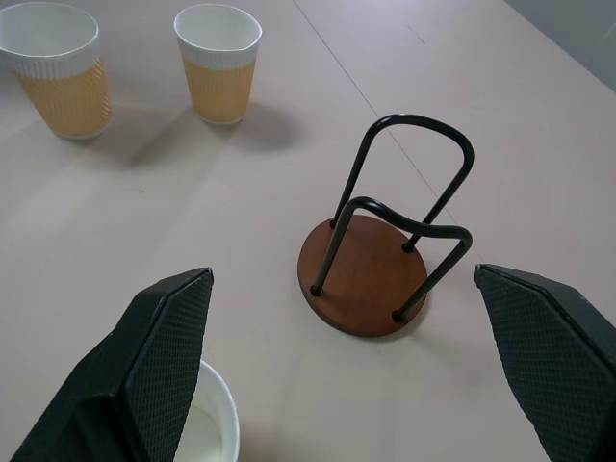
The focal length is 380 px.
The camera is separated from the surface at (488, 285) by 97mm.
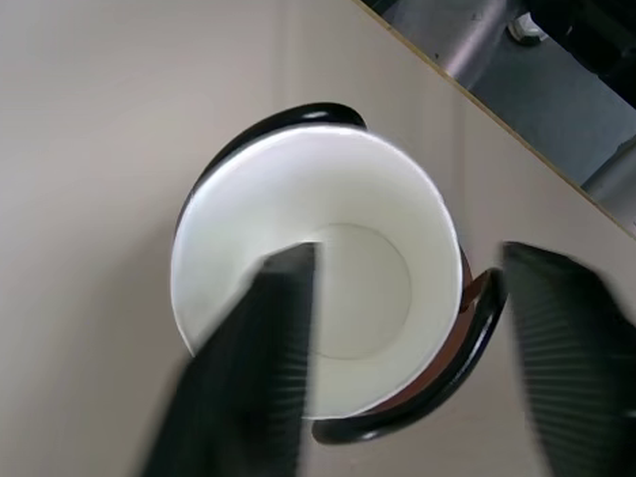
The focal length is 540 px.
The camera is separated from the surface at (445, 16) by 416mm.
